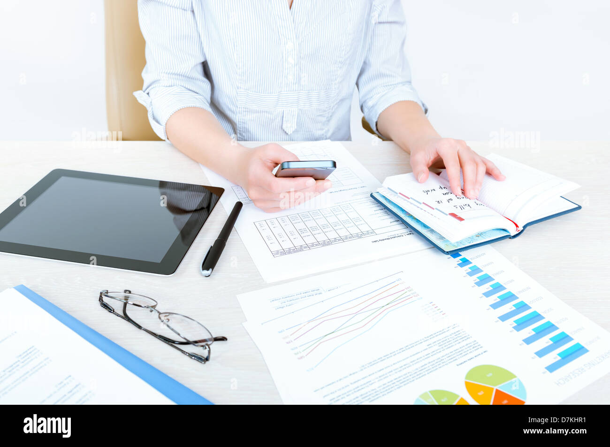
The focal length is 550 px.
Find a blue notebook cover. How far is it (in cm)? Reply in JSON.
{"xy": [461, 244], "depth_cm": 60.3}
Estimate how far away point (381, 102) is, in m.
0.923
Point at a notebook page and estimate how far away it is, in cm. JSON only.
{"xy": [518, 189], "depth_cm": 66.9}
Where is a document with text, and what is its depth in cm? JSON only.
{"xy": [320, 221], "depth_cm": 64.7}
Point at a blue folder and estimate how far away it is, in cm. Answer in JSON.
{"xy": [119, 353], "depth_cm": 47.1}
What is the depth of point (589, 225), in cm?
66.2
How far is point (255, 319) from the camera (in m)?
0.511
